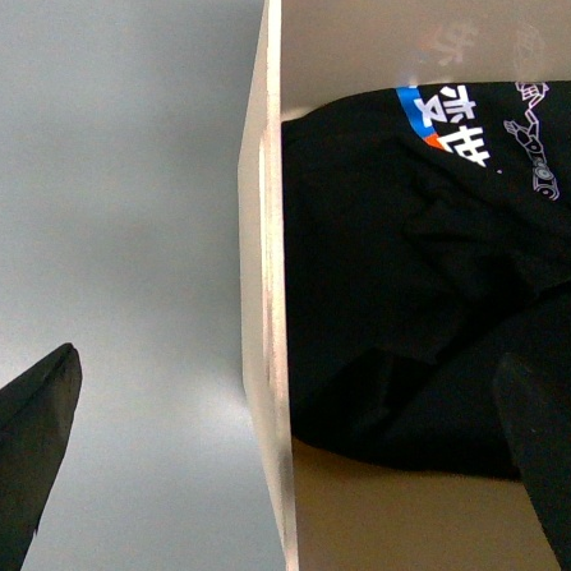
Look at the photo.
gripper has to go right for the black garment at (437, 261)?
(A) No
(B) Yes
B
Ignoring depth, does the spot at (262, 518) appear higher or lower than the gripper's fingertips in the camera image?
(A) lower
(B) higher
A
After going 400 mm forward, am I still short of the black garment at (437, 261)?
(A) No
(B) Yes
A
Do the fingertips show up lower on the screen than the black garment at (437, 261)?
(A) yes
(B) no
A
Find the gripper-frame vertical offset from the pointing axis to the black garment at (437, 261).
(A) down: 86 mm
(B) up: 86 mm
A
